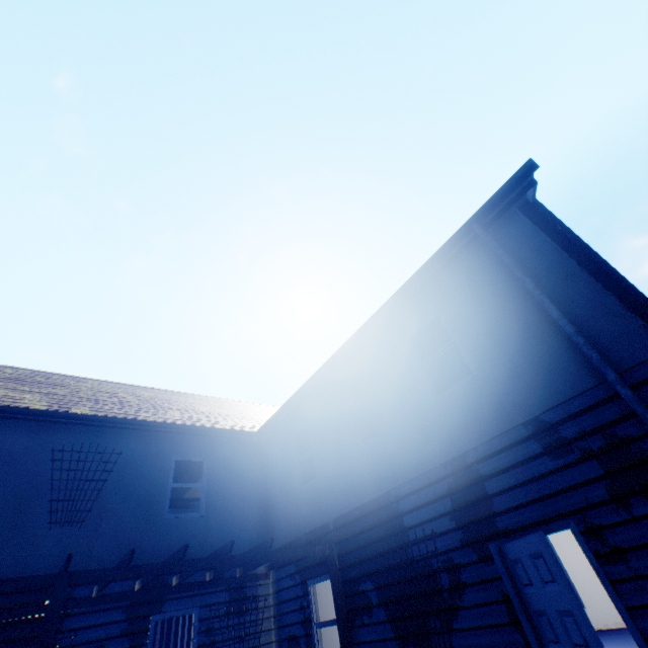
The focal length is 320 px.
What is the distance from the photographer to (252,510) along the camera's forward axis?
31.9 ft

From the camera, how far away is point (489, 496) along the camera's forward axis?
4.87 metres

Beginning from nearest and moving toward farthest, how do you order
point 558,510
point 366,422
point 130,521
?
1. point 558,510
2. point 366,422
3. point 130,521

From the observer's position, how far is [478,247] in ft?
20.4

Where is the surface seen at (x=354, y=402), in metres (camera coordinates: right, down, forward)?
(0.75, 1.91, 7.89)

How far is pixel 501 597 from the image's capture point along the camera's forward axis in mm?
4402

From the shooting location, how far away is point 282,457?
9984 millimetres

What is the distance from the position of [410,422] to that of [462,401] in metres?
1.20

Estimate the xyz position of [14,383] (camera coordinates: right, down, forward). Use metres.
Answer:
(-9.81, 1.88, 10.27)

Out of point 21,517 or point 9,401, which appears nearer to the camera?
point 21,517

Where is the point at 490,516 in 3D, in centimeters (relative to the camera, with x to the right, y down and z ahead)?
(246, 285, 478)

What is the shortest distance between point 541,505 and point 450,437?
1560 mm

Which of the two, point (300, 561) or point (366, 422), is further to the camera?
point (300, 561)

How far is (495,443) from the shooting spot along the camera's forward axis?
4996mm

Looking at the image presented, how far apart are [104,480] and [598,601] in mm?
15619

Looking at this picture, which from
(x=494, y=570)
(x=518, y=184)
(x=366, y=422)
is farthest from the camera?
(x=366, y=422)

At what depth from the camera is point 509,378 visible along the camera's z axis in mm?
5086

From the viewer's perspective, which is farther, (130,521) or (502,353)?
(130,521)

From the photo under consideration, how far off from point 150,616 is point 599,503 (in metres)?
8.92

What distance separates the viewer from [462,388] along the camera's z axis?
570 cm

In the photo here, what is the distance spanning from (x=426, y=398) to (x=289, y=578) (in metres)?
6.08

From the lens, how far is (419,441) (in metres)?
6.12

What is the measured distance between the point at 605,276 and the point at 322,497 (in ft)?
38.9
